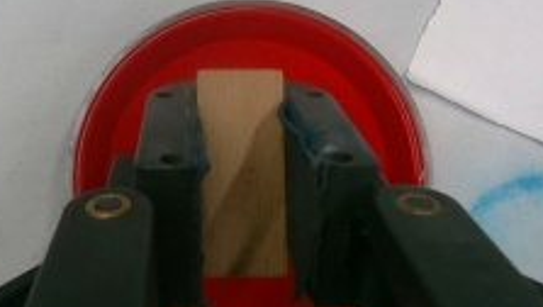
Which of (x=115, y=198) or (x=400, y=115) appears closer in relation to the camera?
(x=115, y=198)

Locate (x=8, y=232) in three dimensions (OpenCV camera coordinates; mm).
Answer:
(-65, 20, 123)

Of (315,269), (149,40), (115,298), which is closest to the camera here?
(115,298)

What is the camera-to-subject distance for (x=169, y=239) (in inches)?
3.18

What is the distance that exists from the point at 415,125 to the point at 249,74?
1.56 inches

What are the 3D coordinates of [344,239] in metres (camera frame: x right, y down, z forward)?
(0.011, 0.014, 0.085)

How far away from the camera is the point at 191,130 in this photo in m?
0.088

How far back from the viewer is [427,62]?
133mm

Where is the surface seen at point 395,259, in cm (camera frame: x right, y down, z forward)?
(1.6, 1.4, 7.2)

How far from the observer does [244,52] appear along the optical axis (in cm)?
12.0

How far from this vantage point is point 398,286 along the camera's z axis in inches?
2.79

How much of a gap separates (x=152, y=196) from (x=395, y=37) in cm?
8.1

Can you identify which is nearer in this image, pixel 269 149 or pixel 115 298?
pixel 115 298

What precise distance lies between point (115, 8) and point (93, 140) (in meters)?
0.039

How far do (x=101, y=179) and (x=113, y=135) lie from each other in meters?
0.010

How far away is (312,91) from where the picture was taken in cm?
10.2

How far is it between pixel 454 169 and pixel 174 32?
7.3cm

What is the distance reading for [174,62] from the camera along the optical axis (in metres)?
0.118

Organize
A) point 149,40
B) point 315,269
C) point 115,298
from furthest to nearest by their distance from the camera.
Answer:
point 149,40 > point 315,269 > point 115,298

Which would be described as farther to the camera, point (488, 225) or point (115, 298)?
point (488, 225)

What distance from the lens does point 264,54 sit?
0.120 metres

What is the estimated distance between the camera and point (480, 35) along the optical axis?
134 millimetres
